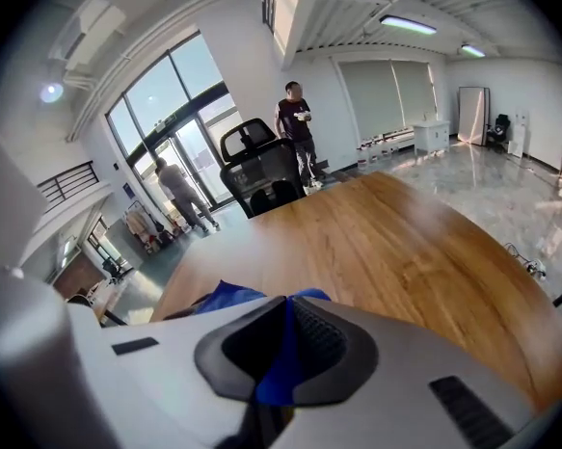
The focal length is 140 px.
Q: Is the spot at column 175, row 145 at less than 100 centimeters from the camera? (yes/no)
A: No.
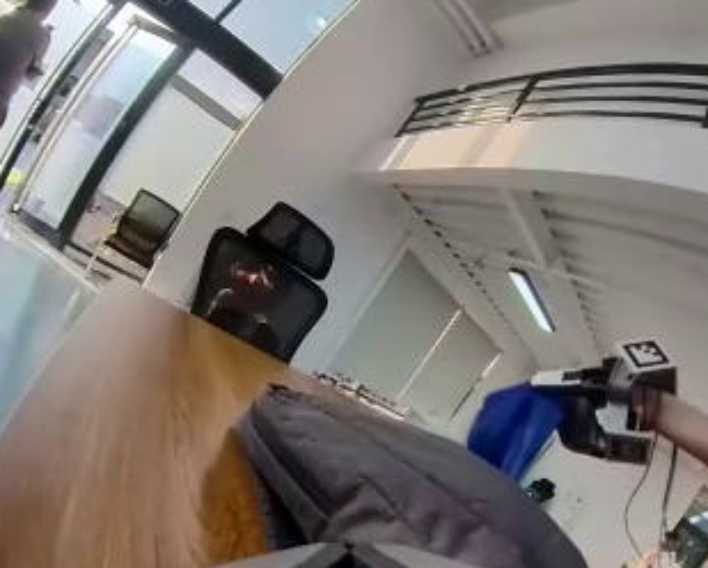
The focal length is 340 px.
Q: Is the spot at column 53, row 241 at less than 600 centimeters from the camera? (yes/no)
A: Yes.
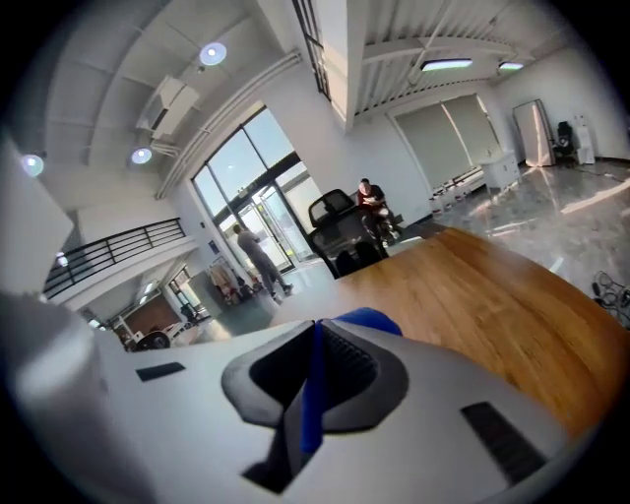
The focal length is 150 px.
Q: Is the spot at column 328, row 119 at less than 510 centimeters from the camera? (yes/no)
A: Yes.
